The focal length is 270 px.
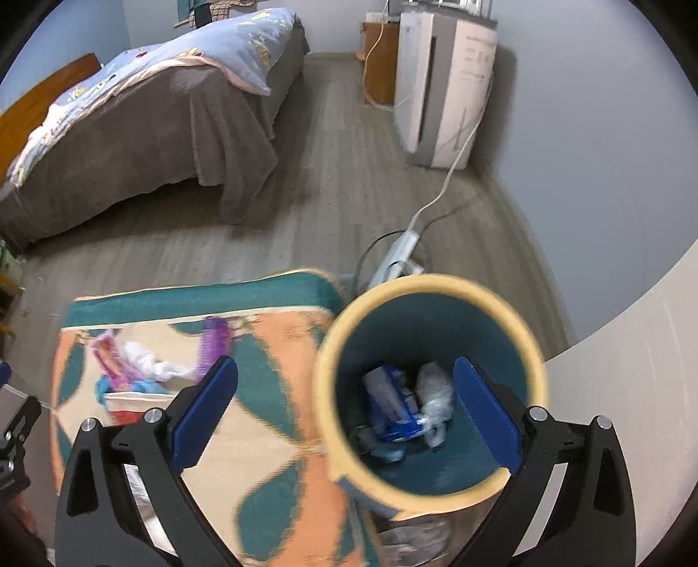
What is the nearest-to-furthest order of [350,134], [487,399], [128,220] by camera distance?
[487,399]
[128,220]
[350,134]

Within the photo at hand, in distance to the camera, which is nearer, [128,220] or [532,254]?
[532,254]

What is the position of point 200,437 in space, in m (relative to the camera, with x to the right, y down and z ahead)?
(-0.048, 0.050, 0.069)

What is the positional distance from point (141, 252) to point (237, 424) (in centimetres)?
75.2

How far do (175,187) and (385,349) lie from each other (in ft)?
3.242

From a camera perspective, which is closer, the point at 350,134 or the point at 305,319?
the point at 305,319

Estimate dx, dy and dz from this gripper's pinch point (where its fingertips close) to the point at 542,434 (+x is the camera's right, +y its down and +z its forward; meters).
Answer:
(0.056, 0.006, -0.077)

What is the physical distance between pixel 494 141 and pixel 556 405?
810 millimetres

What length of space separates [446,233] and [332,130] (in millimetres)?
708

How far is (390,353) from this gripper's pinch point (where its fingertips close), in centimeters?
30.6

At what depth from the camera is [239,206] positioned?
2.357 ft

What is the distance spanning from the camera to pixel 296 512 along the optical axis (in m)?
0.194

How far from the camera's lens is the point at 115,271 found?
2.145 ft

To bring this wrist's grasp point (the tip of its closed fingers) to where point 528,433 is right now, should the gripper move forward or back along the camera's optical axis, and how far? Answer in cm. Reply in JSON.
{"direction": "back", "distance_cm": 7.1}

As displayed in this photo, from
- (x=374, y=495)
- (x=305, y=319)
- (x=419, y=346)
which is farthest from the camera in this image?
(x=419, y=346)

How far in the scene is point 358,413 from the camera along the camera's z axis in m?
0.431

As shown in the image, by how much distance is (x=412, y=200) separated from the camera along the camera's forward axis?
774 millimetres

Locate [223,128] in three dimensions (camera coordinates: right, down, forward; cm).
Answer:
(-29.7, -38.5, 52.6)

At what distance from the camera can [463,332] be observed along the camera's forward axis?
1.121 ft

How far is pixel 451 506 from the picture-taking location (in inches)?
6.61

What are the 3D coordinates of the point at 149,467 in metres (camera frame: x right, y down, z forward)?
(-0.049, 0.045, 0.042)

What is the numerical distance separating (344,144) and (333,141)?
0.170ft

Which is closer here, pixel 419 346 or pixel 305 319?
pixel 305 319

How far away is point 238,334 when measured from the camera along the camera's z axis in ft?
0.980

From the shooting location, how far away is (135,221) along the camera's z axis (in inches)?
30.26

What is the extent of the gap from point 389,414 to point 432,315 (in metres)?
0.187

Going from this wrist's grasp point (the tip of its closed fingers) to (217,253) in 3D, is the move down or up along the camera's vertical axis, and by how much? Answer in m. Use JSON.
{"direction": "up", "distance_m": 0.126}
